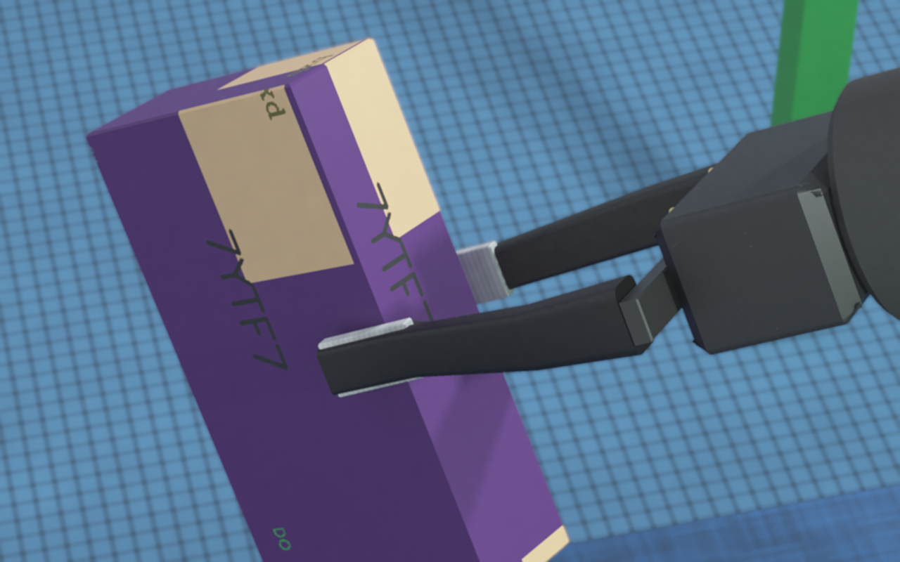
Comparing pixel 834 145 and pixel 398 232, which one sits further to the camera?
pixel 398 232

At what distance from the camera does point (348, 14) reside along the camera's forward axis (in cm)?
267.3

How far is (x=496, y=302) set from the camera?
240.4 centimetres

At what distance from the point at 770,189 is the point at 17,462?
1.556 meters

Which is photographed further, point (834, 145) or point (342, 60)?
point (342, 60)

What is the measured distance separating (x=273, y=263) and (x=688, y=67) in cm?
178.0

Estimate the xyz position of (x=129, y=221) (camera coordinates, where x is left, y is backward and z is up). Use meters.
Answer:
(0.098, -0.900, 0.018)

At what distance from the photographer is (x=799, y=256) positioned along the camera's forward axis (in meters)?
0.781

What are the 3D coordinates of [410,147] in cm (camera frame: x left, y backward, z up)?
(1.2, -87.2, 4.0)

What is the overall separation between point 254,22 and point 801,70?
25.36 inches

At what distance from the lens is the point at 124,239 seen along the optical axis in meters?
2.455

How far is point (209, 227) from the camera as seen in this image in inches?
34.66

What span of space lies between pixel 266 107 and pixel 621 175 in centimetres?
168.3

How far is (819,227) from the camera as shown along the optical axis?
2.552ft

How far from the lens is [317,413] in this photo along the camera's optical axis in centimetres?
88.6

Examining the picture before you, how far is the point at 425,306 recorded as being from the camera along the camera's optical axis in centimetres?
86.8

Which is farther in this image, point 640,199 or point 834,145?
point 640,199

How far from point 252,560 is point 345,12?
2.157 ft

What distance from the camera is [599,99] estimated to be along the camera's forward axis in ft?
8.495

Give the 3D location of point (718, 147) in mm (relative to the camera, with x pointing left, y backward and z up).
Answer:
(-232, -2544, 115)

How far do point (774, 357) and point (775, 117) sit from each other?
20.7 centimetres
